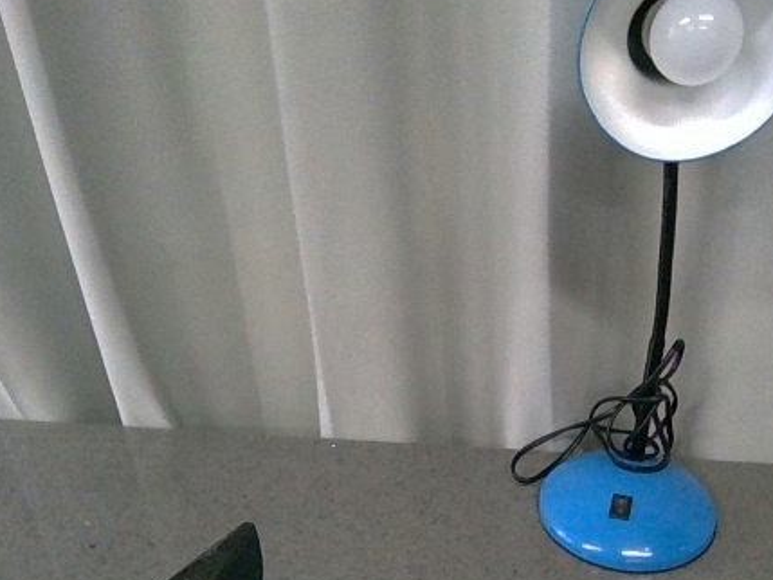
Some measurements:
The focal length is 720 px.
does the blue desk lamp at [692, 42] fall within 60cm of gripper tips Yep
